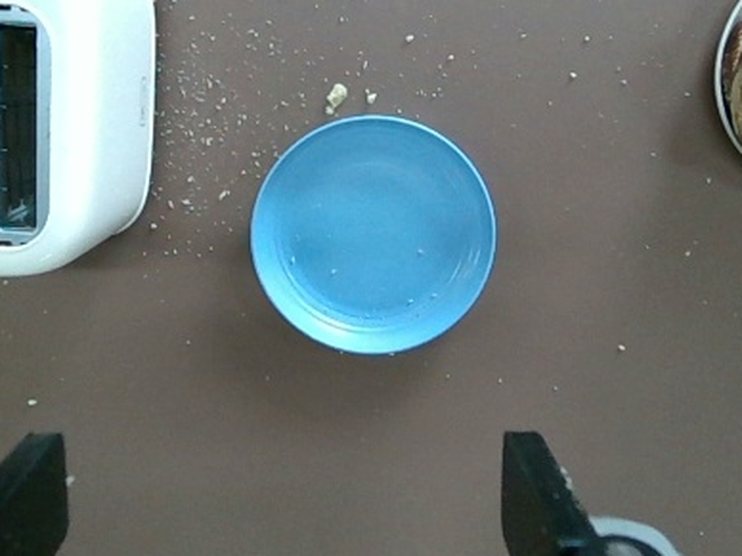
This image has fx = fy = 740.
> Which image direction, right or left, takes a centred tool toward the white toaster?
Left.
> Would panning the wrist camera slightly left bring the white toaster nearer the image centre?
Yes.
